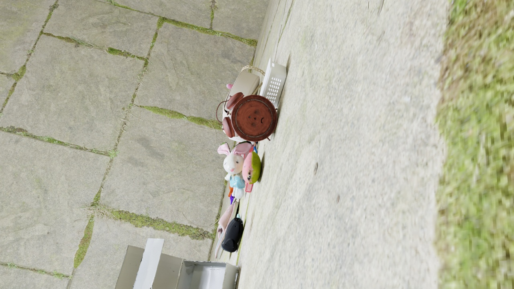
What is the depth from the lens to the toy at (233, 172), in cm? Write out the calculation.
Opposite edges: (225, 142), (239, 199)
Real span parallel to the image plane ≈ 20.5 cm
Span in pixels = √((239 - 225)² + (199 - 142)²) = 59 px
Focal length ≈ 370 px
Distance = focal length × real span / span in pixels = 370 × 20.5 / 59 = 128.6 cm
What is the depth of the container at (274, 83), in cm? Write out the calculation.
Opposite edges: (285, 66), (274, 106)
Real span parallel to the image plane ≈ 11.4 cm
Span in pixels = √((285 - 274)² + (106 - 66)²) = 41 px
Distance = focal length × real span / span in pixels = 370 × 11.4 / 41 = 102.9 cm
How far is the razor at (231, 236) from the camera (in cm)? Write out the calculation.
Opposite edges: (239, 217), (227, 251)
Real span parallel to the image plane ≈ 11.3 cm
Span in pixels = √((239 - 227)² + (251 - 217)²) = 36 px
Distance = focal length × real span / span in pixels = 370 × 11.3 / 36 = 116.1 cm
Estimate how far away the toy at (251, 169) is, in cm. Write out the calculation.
Opposite edges: (254, 151), (249, 183)
Real span parallel to the image plane ≈ 9.2 cm
Span in pixels = √((254 - 249)² + (183 - 151)²) = 32 px
Distance = focal length × real span / span in pixels = 370 × 9.2 / 32 = 106.4 cm
